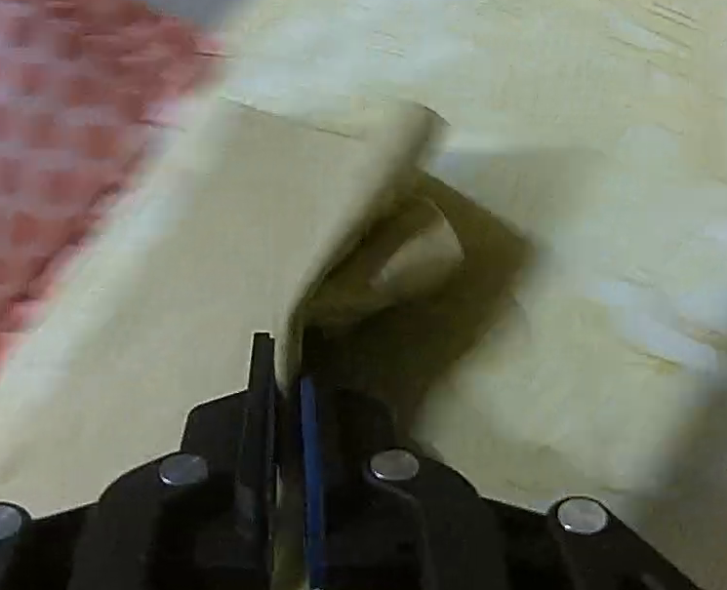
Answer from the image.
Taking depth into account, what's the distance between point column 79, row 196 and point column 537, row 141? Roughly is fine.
approximately 0.38 metres
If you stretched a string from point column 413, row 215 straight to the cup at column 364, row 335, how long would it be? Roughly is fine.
I don't see any cup in this image.
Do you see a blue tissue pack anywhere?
no
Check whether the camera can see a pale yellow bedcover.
yes
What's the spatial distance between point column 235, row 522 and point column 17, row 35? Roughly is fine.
approximately 0.46 metres
